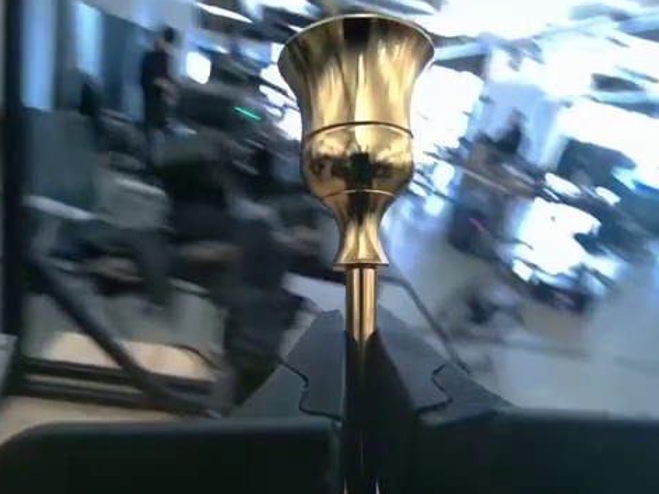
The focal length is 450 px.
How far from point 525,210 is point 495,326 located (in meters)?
2.094

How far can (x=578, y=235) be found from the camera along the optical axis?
465.6 centimetres

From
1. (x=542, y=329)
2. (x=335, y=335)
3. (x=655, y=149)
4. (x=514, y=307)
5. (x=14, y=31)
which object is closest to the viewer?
(x=335, y=335)

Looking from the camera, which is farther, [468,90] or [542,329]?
[468,90]

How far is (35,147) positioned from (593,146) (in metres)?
5.003

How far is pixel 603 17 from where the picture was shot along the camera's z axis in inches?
165.50

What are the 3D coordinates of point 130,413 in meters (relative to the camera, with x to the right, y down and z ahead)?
(-0.312, 0.262, 0.692)

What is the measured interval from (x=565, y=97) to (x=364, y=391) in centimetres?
522.2

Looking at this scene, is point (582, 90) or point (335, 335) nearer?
point (335, 335)

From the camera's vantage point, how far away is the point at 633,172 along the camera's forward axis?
4497 mm

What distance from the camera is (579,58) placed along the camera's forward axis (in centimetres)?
447.5

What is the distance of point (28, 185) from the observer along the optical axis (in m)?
0.572

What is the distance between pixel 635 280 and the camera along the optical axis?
4.674 metres

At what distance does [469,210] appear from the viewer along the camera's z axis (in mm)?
4762

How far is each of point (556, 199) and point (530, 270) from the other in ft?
2.467

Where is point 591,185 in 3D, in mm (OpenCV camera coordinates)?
(2581, -608, 4593)

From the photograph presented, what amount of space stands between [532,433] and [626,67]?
5453 mm

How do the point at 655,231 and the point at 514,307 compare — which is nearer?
the point at 514,307

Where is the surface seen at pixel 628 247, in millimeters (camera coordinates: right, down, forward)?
(2979, 1, 4640)

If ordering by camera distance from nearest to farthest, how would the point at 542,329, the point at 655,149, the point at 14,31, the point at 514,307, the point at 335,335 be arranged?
the point at 335,335 < the point at 14,31 < the point at 514,307 < the point at 542,329 < the point at 655,149

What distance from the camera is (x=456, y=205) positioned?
15.720 feet

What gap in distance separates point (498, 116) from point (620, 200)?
56.80 inches

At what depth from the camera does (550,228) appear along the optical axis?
4.665 meters
